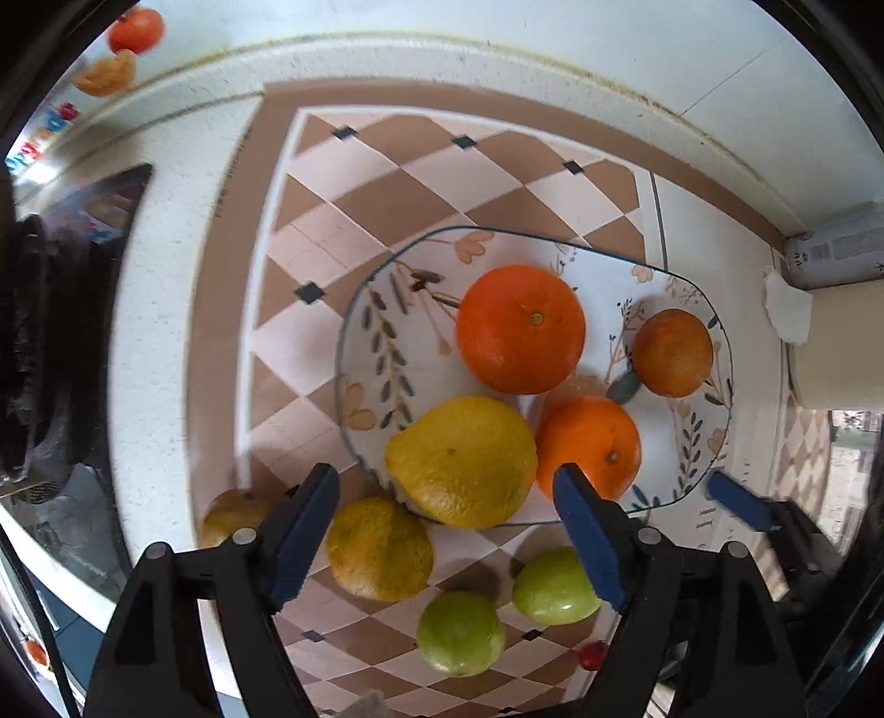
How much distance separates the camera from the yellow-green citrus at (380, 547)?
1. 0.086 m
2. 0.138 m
2.
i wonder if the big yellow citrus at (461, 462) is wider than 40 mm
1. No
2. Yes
2.
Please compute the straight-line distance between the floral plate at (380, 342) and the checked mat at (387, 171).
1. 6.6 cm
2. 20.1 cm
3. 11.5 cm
3.
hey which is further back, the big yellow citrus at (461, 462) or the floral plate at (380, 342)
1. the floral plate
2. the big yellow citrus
1.
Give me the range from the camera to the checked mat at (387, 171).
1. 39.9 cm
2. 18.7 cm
2.
